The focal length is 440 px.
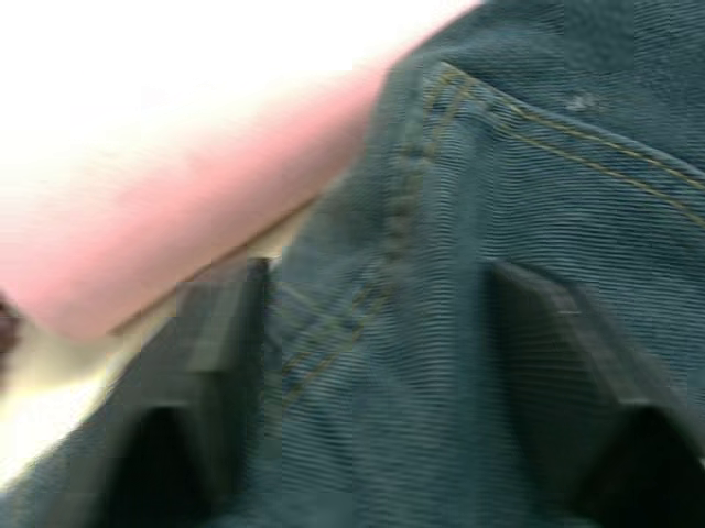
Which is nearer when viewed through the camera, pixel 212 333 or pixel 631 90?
pixel 212 333

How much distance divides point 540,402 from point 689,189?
0.06 m

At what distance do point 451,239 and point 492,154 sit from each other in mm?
23

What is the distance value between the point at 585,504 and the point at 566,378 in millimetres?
18

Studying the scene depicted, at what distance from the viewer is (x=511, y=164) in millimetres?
97

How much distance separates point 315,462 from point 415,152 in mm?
66

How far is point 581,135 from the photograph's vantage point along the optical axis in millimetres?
95

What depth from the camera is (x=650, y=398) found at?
56mm

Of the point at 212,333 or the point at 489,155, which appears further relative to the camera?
the point at 489,155

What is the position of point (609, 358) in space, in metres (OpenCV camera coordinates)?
(0.037, 0.013, 0.061)

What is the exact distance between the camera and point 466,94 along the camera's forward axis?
0.317 feet

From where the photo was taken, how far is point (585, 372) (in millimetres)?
60

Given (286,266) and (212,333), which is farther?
(286,266)

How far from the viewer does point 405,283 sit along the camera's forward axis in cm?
9.0

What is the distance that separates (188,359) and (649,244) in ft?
0.30

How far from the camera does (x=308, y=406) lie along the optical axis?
8.5 cm

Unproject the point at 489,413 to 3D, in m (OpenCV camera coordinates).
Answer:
(0.025, 0.026, 0.077)

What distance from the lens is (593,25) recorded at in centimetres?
9.6

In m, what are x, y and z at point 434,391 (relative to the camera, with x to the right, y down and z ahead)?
(0.015, 0.023, 0.079)

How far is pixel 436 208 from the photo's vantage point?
9.2cm

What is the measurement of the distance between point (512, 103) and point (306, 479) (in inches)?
3.53
